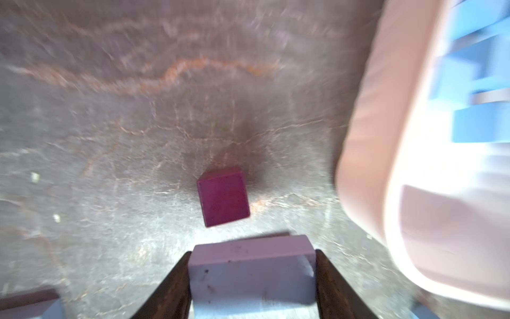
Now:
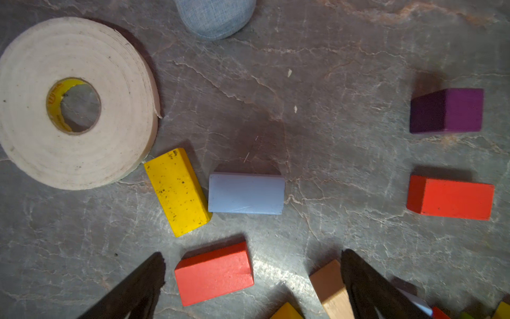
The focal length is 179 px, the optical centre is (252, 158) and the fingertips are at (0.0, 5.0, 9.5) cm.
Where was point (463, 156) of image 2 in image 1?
[277, 218]
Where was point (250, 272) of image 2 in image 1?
out of view
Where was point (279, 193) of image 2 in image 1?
out of view
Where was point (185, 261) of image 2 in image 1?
out of view
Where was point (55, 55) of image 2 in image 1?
out of view
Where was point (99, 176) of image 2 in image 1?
out of view
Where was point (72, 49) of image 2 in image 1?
out of view
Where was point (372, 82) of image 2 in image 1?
[149, 164]
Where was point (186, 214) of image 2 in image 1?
out of view
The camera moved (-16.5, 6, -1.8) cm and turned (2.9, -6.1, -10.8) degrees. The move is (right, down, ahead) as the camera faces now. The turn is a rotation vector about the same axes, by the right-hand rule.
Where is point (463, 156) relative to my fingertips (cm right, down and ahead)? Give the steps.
Match in image 1: (277, 218)
Lens distortion: small
Corrected for the turn = (277, 218) rotated by (-2.9, 6.1, 10.8) degrees = (284, 235)
Disparity in x = 284 - 463 = -179 px
Pixels from centre = 284 - 252 = 32 px
Depth = (focal length · move right - pixels from centre · move ahead) / disparity = (179 · (-16.5) - 32 · (-1.8)) / (-179) = (-2953.5 - (-57.6)) / (-179) = -2895.9 / (-179) = 16.2 cm
Right of the camera = (x - centre x) · depth / focal length = (463 - 252) · 16.2 / 179 = 19.1 cm
Down from the camera = (y - centre y) · depth / focal length = (156 - 158) · 16.2 / 179 = -0.2 cm
Offset = (right, down, depth) - fingertips = (19.1, -0.2, 16.2) - (0.0, 5.0, 9.5) = (19.1, -5.2, 6.7) cm
Between the fingers? no
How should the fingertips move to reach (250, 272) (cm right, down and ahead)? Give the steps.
Match in image 1: out of view, so can't triangulate
Estimated depth ≈ 14.5 cm
Right of the camera ≈ -0.2 cm
Down from the camera ≈ 8.6 cm
Offset = (right, down, depth) - fingertips = (-0.2, 8.6, 14.5) - (0.0, 5.0, 9.5) = (-0.2, 3.6, 5.0) cm
Between the fingers? no
